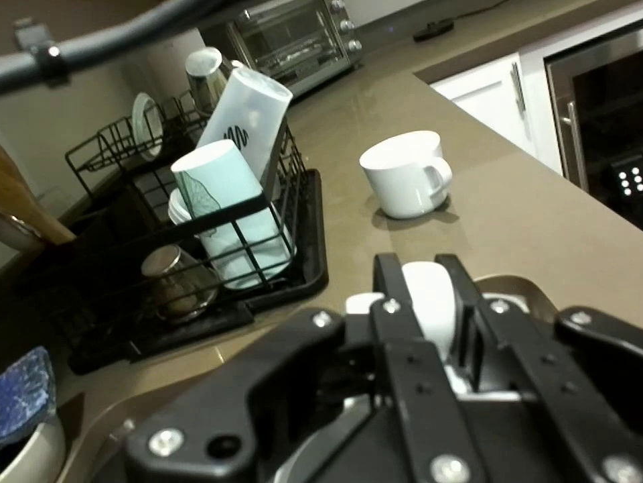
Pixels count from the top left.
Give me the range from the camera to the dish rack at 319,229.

59.0 cm

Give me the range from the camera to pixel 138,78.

124.7 cm

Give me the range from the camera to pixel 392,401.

8.8 cm

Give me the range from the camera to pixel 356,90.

141.6 cm

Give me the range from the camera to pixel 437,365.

9.6 cm

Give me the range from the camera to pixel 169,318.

50.5 cm

